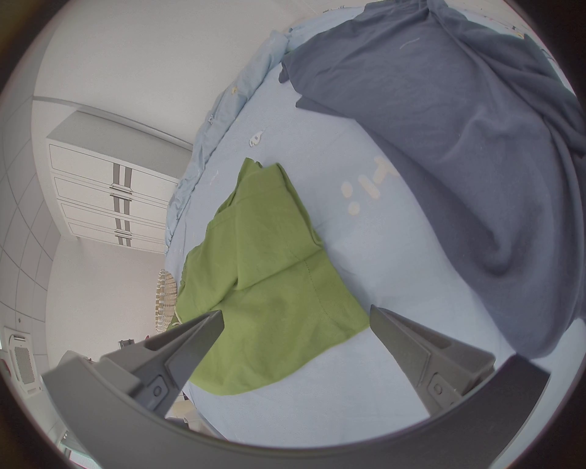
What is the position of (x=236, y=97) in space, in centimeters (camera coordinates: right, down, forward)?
(-19.8, -48.4, 43.1)

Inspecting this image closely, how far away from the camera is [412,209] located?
88mm

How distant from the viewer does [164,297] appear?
44.5cm

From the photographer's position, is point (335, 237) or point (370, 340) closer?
point (370, 340)

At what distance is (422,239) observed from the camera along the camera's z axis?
0.081 metres

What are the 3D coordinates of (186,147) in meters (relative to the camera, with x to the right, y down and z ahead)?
(-1.121, -0.921, 1.350)

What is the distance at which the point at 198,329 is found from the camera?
0.064 m

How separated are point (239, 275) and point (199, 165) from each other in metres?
0.656

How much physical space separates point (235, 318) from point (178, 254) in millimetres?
626

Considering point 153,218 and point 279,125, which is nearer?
point 279,125

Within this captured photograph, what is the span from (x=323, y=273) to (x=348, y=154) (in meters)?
0.107

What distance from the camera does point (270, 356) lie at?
134mm

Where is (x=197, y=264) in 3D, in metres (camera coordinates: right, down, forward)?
(-0.157, 0.049, 0.238)

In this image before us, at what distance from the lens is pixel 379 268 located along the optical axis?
9.7cm

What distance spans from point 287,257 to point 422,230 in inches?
4.04

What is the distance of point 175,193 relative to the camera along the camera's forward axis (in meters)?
0.856

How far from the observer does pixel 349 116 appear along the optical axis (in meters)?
0.124

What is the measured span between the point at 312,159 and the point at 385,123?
84mm

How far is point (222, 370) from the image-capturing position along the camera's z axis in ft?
0.549

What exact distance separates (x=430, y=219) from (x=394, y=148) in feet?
0.187

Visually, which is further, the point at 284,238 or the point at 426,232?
the point at 284,238

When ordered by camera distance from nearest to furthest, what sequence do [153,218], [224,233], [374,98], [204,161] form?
[374,98] < [224,233] < [204,161] < [153,218]

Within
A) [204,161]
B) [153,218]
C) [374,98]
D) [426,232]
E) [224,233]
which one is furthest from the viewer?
[153,218]
